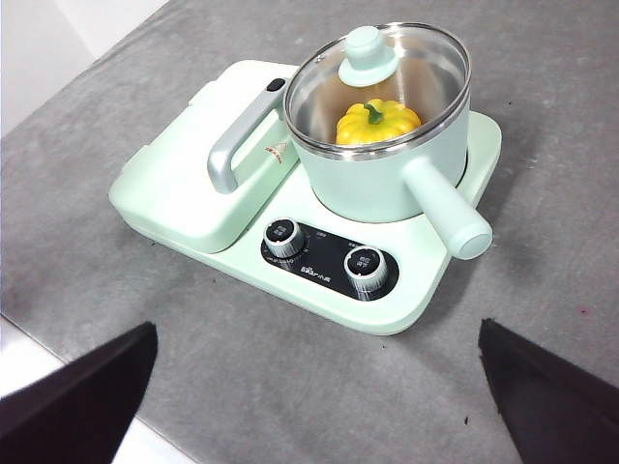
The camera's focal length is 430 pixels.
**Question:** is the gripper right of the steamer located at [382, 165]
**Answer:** No

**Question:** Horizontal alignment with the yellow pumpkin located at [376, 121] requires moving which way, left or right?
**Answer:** Right

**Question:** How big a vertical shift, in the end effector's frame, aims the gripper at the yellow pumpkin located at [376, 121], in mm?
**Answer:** Up 22 millimeters

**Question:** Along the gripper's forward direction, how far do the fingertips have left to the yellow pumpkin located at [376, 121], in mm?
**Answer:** About 297 millimeters

